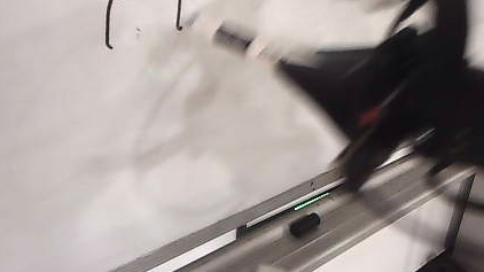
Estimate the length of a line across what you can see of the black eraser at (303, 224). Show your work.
Real size ≈ 3.6 cm
Edges: (290, 232), (319, 217)
Size in pixels = √((319 − 290)² + (232 − 217)²) = 33 px
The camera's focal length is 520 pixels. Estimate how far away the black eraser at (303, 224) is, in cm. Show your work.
Distance = focal length × real size ÷ size in pixels = 520 × 3.6 ÷ 33 = 56.7 cm
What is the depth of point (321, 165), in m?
0.576
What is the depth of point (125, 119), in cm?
37.4
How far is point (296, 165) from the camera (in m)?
0.543
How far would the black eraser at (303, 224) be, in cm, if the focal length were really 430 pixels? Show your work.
Distance = focal length × real size ÷ size in pixels = 430 × 3.6 ÷ 33 = 46.9 cm
